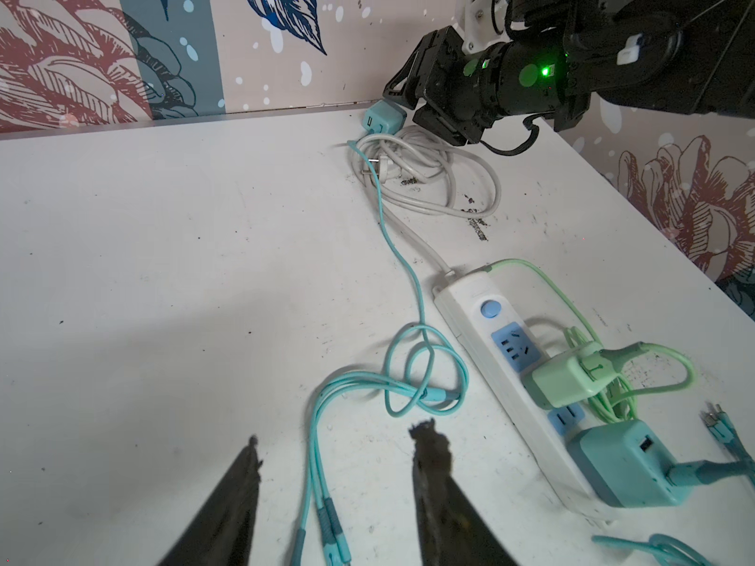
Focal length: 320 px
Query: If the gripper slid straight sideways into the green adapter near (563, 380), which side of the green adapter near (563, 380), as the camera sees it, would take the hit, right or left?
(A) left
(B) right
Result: A
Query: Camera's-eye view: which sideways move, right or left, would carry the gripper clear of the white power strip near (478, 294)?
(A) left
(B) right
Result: A
